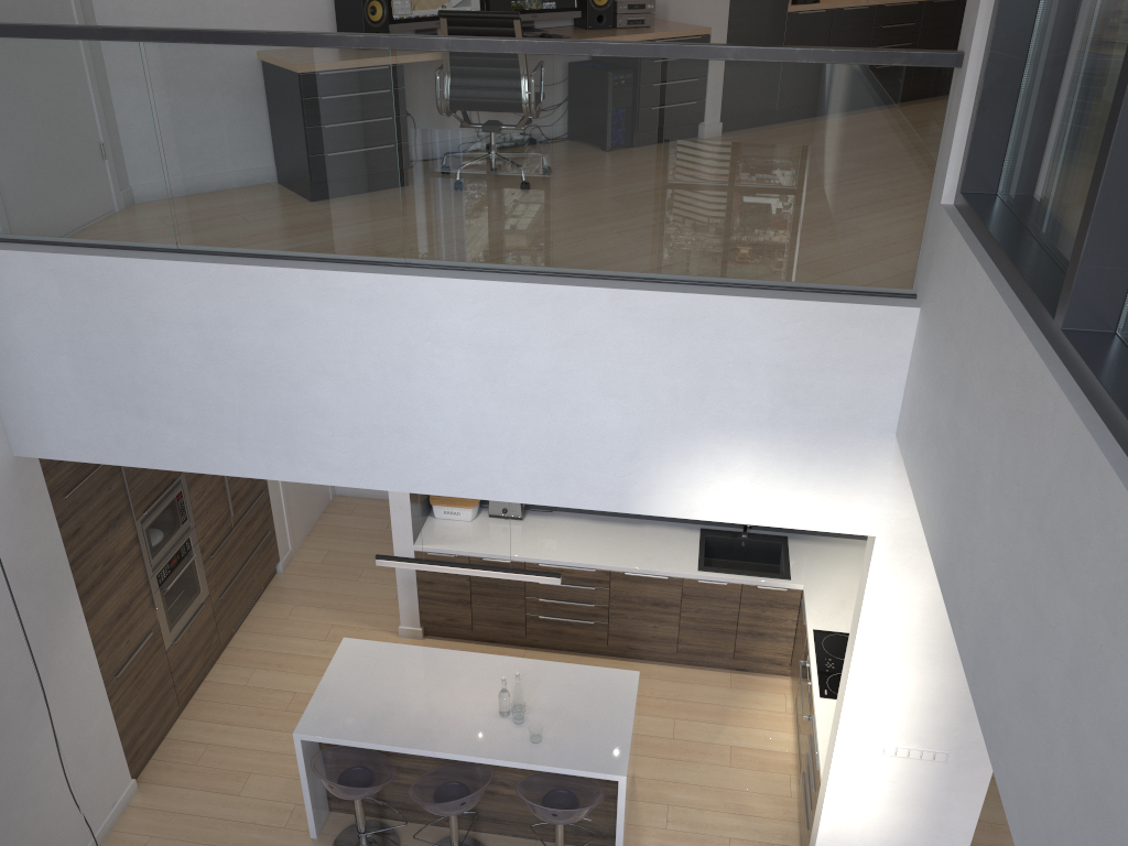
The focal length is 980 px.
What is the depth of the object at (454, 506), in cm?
724.2
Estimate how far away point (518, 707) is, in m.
5.284
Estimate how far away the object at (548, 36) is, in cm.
623.8
